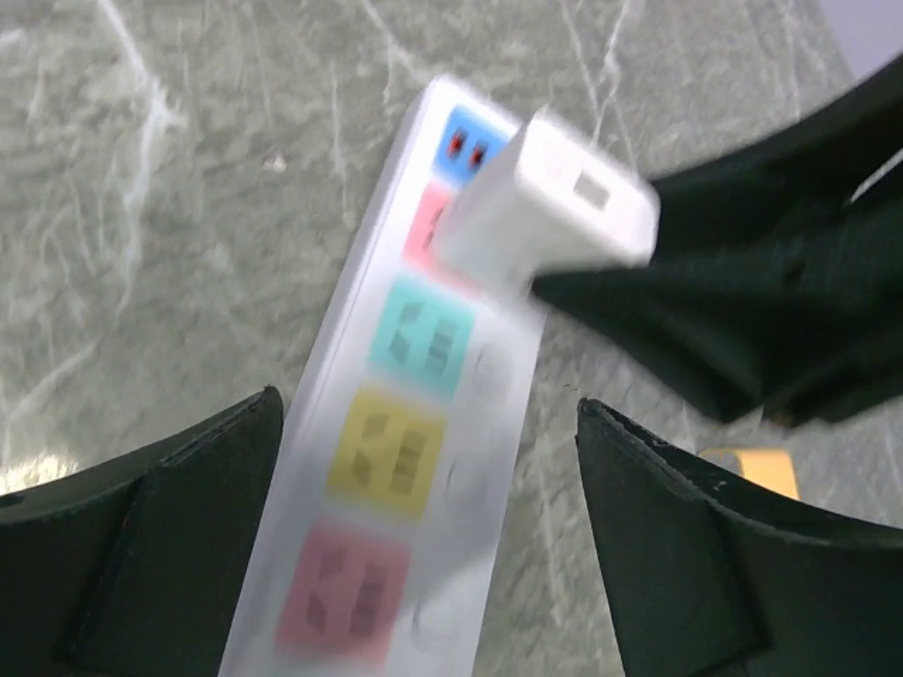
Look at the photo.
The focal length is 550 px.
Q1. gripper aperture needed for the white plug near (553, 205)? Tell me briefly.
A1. Something like 5.0 cm.

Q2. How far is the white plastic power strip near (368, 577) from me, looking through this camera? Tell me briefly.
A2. Somewhere near 16.3 cm.

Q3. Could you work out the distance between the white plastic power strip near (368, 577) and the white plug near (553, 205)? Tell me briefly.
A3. Somewhere around 12.2 cm.

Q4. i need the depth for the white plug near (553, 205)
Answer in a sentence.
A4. That's 16.0 cm.

